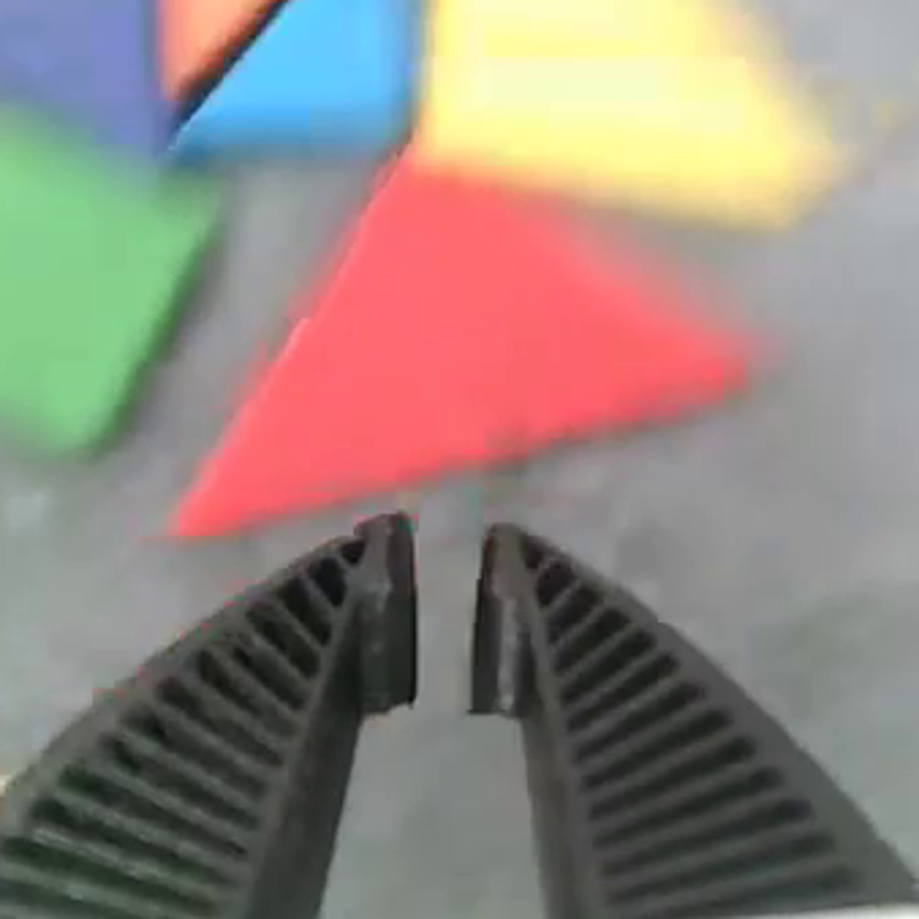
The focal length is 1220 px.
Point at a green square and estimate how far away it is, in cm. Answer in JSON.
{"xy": [39, 278], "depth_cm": 15.9}
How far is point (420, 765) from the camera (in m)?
0.17
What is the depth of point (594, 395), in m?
0.18
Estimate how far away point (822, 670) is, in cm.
19.5
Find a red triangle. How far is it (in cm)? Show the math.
Location: (455, 346)
Endpoints: (389, 170), (466, 465)
Size in pixels = sqrt((466 - 389)^2 + (465 - 170)^2) = 305 px
True size ≈ 4.6 cm
Depth = focal length * true size / size in pixels = 1220 * 4.6 / 305 = 18.4 cm
